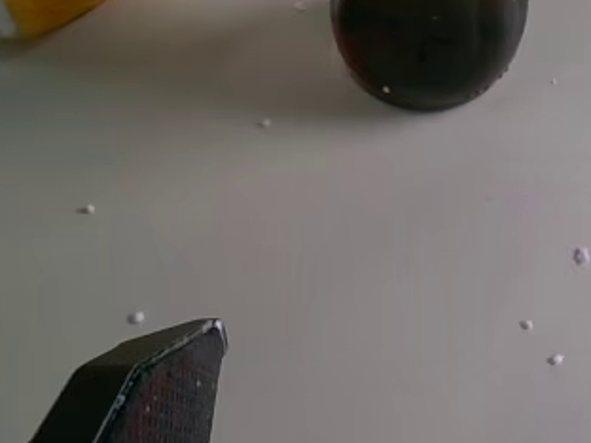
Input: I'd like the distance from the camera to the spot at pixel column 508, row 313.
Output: 19.4cm.
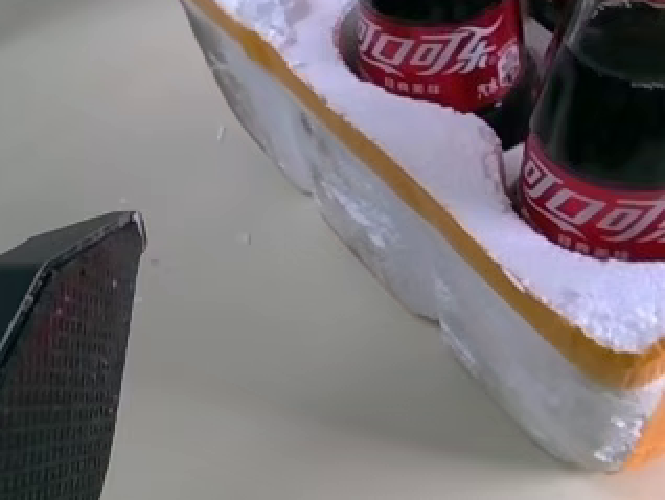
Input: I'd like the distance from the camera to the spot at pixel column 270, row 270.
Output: 32.4cm.
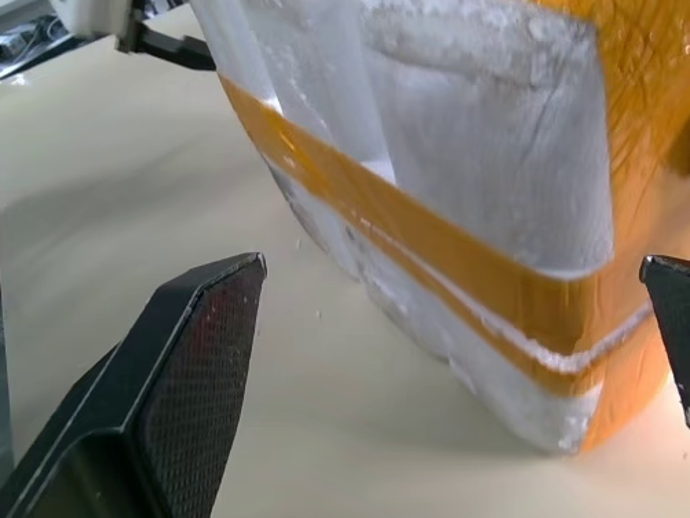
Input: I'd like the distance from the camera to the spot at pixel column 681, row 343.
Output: 8.7cm.
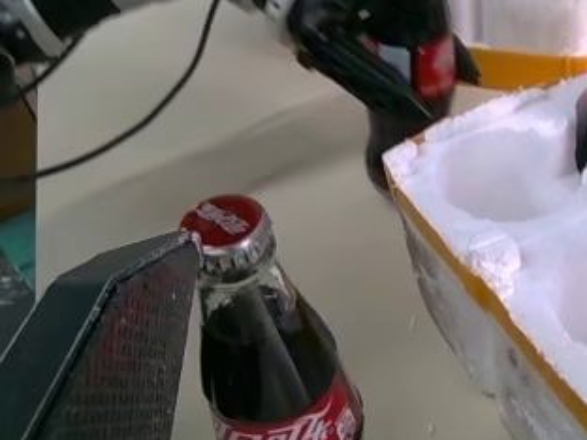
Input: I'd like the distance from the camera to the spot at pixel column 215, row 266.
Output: 22.3cm.
